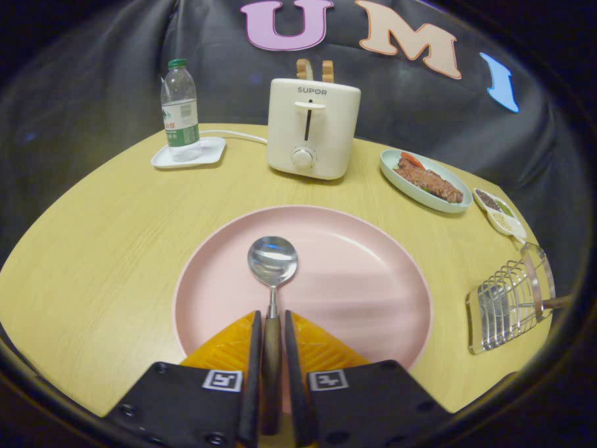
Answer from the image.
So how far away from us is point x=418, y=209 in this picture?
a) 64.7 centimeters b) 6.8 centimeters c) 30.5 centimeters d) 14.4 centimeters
c
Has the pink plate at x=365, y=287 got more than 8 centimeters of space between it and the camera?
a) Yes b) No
a
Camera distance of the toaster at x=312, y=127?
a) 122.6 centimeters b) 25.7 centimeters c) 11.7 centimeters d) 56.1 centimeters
b
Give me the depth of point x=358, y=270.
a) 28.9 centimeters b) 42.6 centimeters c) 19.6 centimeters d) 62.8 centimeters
c
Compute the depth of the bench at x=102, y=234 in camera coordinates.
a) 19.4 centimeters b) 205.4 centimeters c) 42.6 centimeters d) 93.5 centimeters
a
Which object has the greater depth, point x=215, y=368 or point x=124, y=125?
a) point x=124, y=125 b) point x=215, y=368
a
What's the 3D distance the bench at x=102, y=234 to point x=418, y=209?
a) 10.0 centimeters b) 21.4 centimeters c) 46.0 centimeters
c
